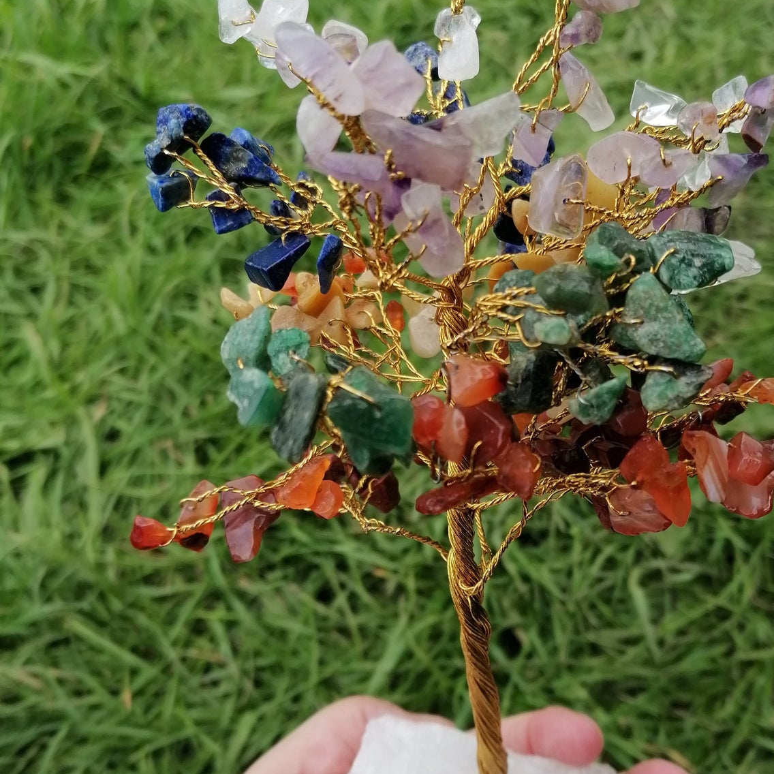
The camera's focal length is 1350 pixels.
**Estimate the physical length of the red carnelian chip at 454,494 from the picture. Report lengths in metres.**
0.015 m

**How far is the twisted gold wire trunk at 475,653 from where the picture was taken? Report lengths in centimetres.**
30.3 cm

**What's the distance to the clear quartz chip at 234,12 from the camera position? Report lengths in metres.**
0.253 m

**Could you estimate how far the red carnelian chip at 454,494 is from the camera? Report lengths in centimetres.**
24.7 cm

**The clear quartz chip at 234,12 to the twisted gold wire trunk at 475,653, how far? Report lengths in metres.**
0.147 m

